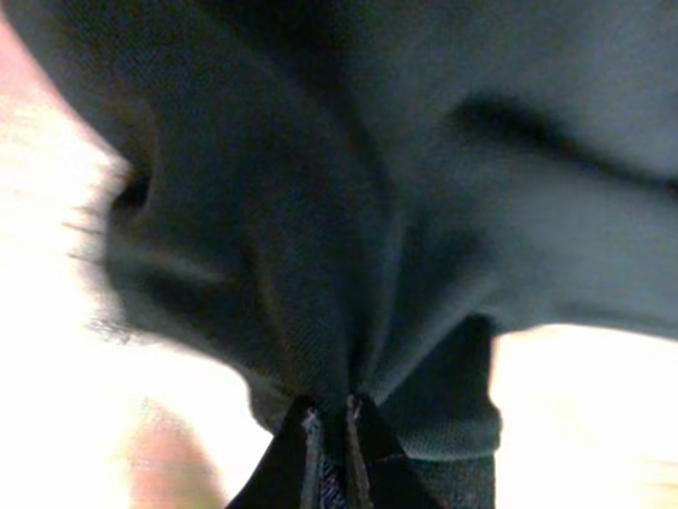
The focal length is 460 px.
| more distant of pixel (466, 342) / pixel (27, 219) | pixel (466, 342) |
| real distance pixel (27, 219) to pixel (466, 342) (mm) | 156 |
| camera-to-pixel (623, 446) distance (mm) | 236 |
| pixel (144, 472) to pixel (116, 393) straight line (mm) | 40 |
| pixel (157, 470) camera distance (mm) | 180 |
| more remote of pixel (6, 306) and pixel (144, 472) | pixel (144, 472) |
